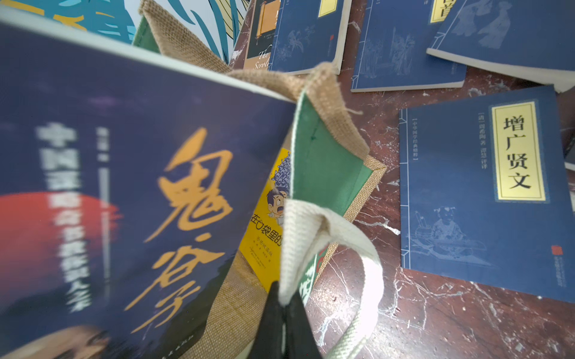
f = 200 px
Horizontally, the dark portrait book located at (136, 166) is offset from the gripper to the left.
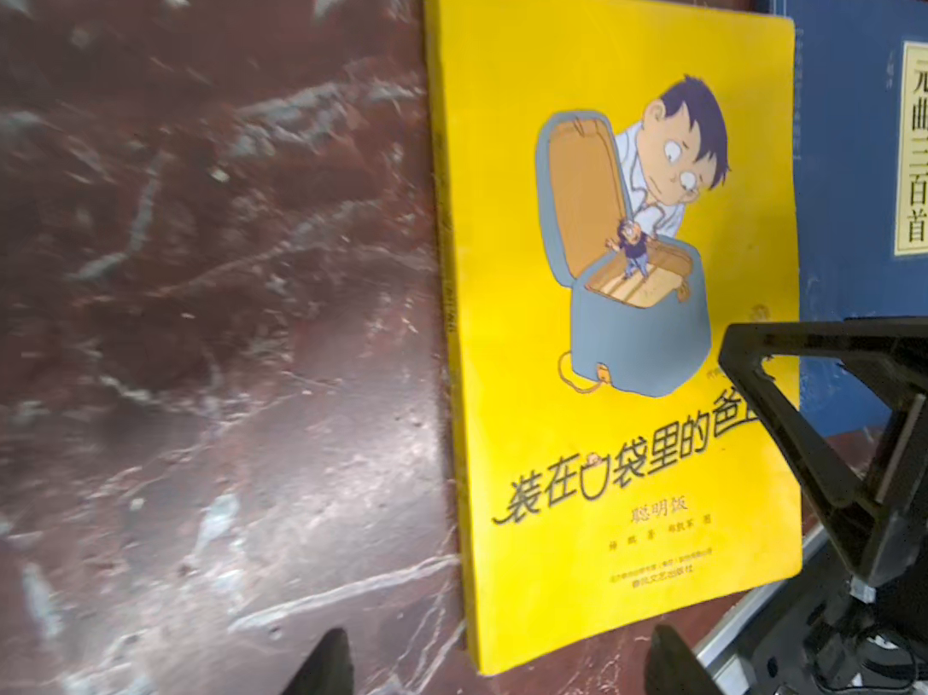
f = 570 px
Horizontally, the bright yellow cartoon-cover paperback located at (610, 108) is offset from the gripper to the right.
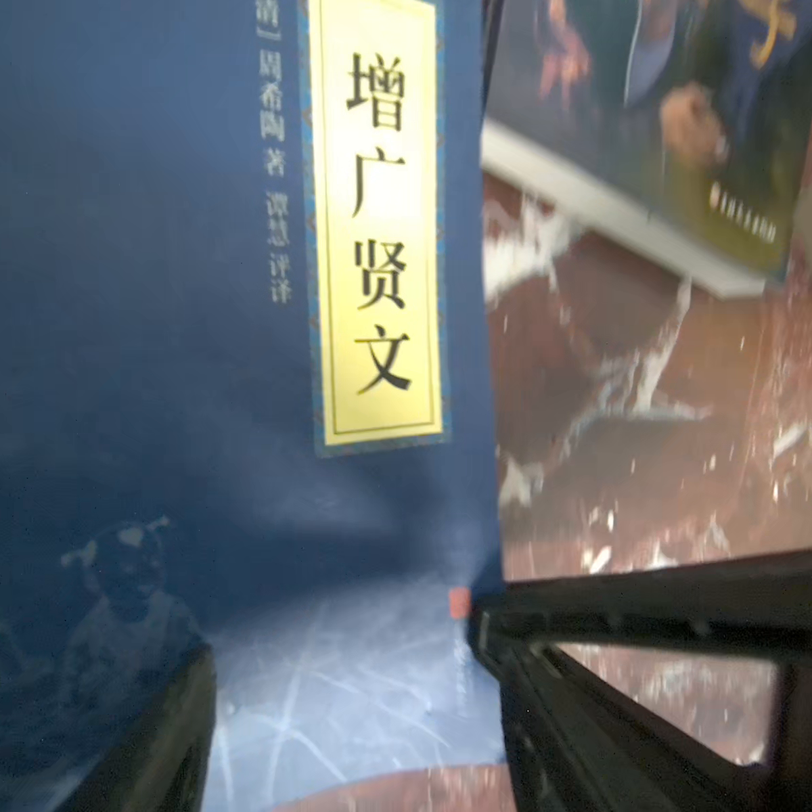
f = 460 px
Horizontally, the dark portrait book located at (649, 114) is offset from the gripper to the right.
